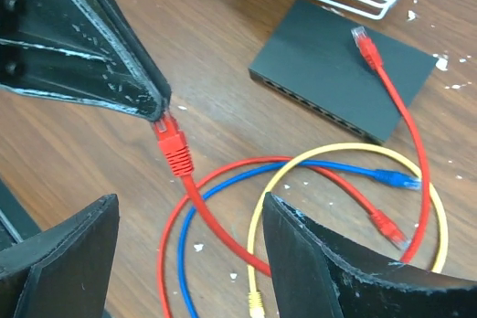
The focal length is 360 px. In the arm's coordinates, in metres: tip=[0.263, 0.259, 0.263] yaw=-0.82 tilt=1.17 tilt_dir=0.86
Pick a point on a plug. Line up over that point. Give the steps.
Plug: pixel (174, 146)
Spot straight below the gripper: (249, 236)
Error right in the picture: about -0.015 m
Error up in the picture: about 0.032 m
Picture right, in the arm's axes = (cos(yaw), sin(yaw)) = (cos(-0.82), sin(-0.82)) = (0.682, -0.731)
Picture up, in the arm's axes = (-sin(yaw), cos(yaw)) = (0.731, 0.682)
Move = error right * picture right + error up * picture up = -0.015 * (0.682, -0.731) + 0.032 * (0.731, 0.682) = (0.013, 0.033) m
Target = tip + move = (0.263, 0.259) + (0.013, 0.033) = (0.276, 0.292) m
Distance to move = sqrt(0.013^2 + 0.033^2) = 0.035 m
Lined up already (within 0.02 m)? 0.035 >= 0.02, so no
